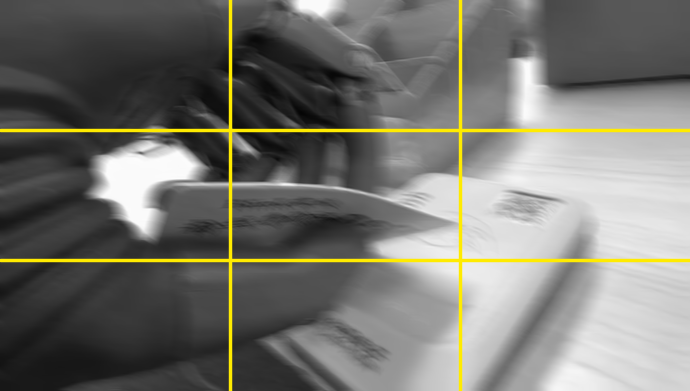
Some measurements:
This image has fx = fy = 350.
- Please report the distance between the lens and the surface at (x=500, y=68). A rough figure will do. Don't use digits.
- twenty-seven centimetres
